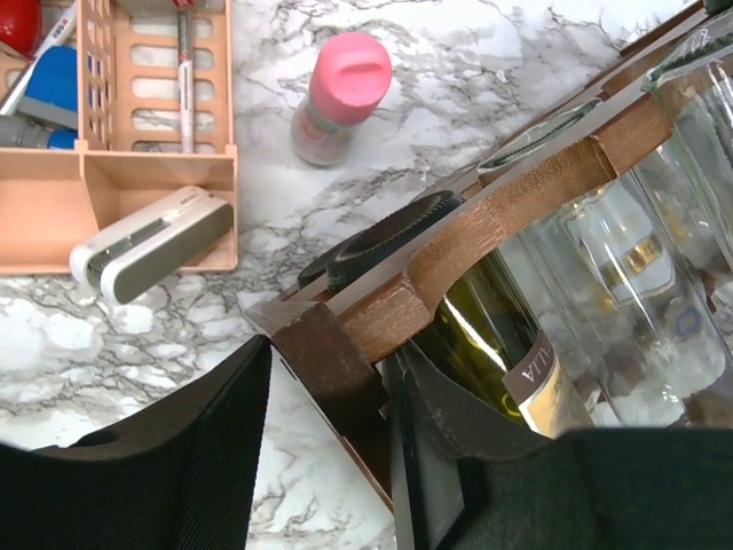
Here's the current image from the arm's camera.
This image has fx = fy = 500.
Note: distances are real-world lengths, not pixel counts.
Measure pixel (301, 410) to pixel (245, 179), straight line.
18.1 cm
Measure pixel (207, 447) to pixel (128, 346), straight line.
31.0 cm
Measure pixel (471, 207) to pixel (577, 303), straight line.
12.4 cm
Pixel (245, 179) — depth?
37.2 cm
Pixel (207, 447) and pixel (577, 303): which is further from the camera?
Pixel (577, 303)
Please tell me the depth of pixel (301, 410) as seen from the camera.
37.6 cm
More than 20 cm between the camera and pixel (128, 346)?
Yep
